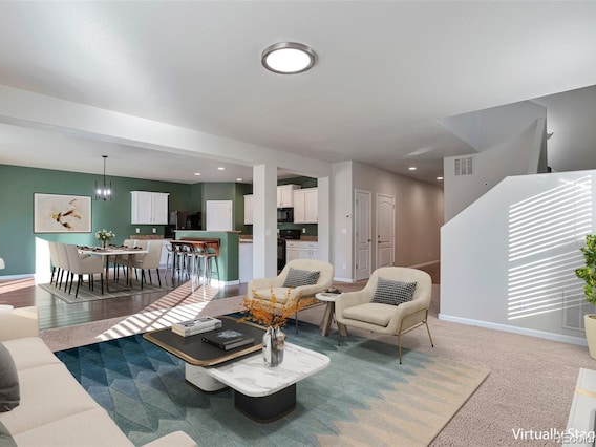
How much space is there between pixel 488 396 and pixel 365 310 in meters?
1.20

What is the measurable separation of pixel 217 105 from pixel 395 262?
22.6 feet

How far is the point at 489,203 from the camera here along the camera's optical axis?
4.37m

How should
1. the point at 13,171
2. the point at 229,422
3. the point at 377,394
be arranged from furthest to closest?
the point at 13,171
the point at 377,394
the point at 229,422

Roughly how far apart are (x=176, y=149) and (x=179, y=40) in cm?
242

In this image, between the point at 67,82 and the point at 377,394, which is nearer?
the point at 377,394

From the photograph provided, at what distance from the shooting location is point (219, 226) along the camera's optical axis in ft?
34.5

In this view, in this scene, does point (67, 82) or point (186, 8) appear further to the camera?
point (67, 82)

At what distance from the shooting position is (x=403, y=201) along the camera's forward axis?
9608 mm

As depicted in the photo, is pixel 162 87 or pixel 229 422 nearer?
pixel 229 422

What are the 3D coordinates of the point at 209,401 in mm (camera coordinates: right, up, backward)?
(-639, -1278, -2365)

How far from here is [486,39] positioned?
264 cm

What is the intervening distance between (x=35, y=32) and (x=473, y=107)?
14.5ft

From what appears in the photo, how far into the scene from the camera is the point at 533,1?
2217mm

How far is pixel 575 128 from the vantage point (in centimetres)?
731

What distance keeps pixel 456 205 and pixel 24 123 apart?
23.9ft

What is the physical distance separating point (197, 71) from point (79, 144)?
406 centimetres

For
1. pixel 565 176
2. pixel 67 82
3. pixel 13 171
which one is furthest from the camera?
pixel 13 171

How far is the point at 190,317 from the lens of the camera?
14.7ft

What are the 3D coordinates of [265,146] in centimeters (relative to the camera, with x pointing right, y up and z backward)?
(-57, 137, -589)

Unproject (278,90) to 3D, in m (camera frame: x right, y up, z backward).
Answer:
(-0.21, 1.40, -3.50)

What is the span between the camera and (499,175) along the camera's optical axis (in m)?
6.67

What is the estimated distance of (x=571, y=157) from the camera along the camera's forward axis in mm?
7366
